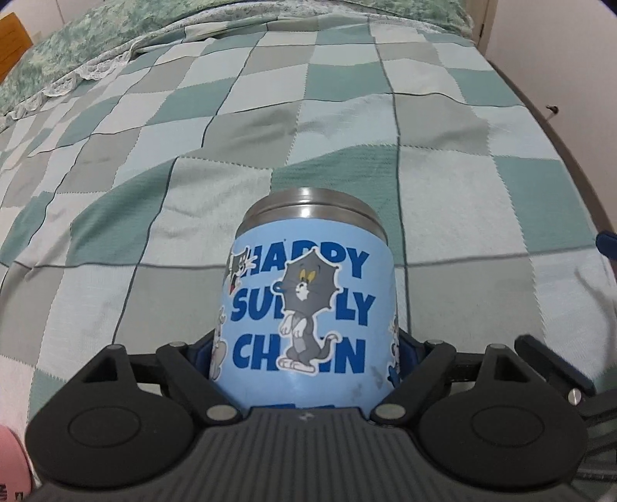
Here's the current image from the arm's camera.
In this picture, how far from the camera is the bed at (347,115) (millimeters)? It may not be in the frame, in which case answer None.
roughly 259 mm
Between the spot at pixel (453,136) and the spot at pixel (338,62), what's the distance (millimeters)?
roughly 207 mm
